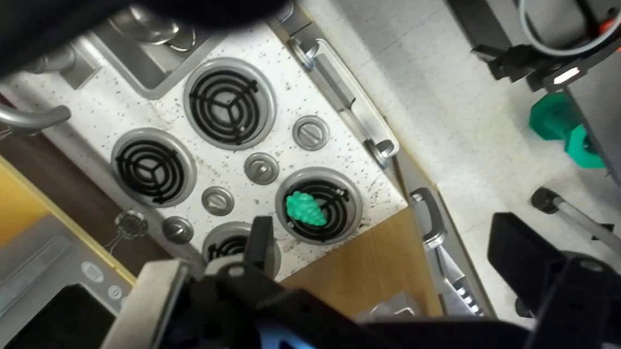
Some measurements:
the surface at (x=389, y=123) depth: 113.7 cm
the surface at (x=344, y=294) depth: 53.6 cm
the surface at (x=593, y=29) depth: 36.0 cm
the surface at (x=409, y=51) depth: 106.0 cm
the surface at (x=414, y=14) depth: 102.6 cm
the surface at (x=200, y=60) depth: 55.2 cm
